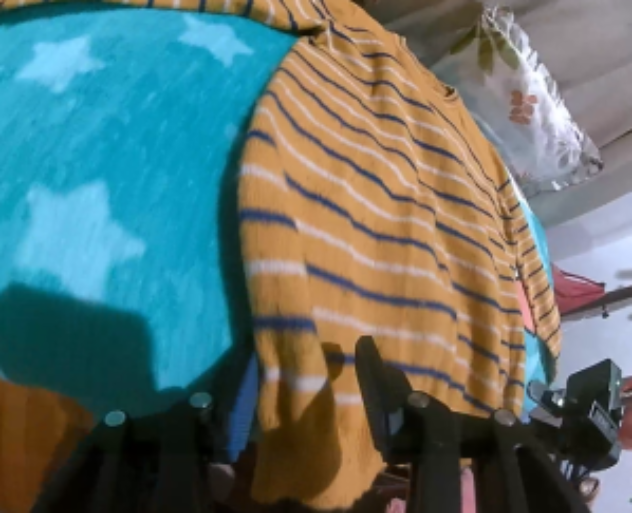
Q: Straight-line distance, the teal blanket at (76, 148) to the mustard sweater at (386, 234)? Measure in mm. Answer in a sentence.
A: The distance is about 179 mm.
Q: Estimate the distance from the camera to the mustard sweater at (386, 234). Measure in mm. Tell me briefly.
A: Estimated at 182 mm.
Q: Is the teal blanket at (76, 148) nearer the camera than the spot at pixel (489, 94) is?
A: yes
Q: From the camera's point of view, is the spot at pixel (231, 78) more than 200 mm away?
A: no
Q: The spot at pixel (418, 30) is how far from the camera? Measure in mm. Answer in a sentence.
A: I'd estimate 376 mm.
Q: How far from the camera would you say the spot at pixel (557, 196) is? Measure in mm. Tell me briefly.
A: Approximately 566 mm.
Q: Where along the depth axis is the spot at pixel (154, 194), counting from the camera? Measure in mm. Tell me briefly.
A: 111 mm or so.
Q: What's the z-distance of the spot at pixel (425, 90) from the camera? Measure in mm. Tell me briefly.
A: 312 mm, roughly.
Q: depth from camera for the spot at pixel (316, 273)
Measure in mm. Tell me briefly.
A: Close to 142 mm.
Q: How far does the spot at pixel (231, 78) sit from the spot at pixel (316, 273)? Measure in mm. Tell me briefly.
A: Straight line: 132 mm.
